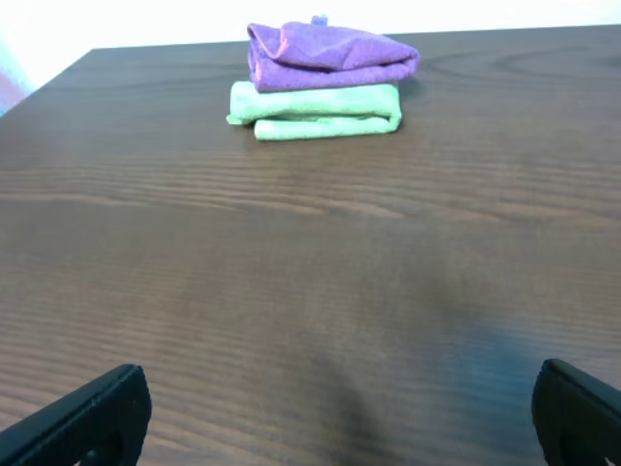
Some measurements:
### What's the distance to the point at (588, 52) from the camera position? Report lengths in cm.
44.6 centimeters

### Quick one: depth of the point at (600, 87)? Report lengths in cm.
39.3 centimeters

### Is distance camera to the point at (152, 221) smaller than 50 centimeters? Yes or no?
yes

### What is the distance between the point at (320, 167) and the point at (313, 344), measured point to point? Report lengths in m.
0.174 meters

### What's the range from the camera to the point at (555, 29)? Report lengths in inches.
19.7 inches

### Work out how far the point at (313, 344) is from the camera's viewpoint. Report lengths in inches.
9.9 inches

